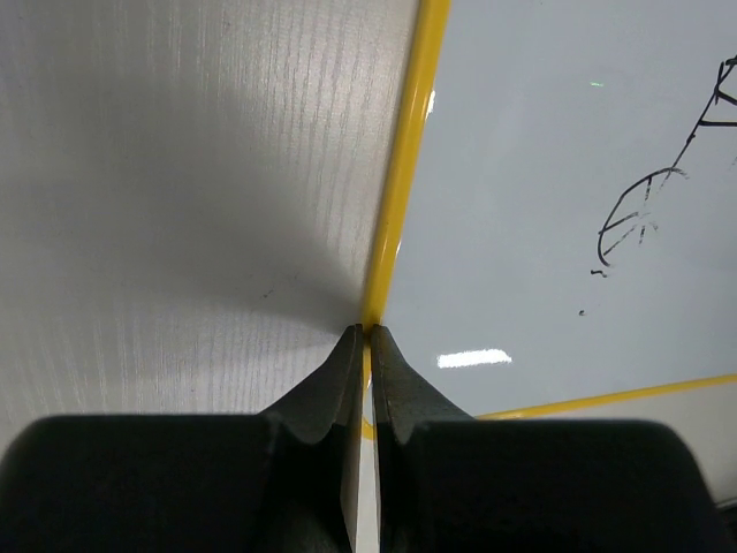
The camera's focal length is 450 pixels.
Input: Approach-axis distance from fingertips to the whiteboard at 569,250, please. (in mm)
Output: 24 mm.
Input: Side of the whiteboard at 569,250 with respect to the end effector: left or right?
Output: Right.
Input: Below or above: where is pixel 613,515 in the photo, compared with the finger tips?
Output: Below.
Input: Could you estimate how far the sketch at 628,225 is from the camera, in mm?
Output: 150 mm.
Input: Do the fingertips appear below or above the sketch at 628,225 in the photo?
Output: Below.
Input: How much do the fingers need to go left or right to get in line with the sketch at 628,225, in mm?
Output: Right: 96 mm.
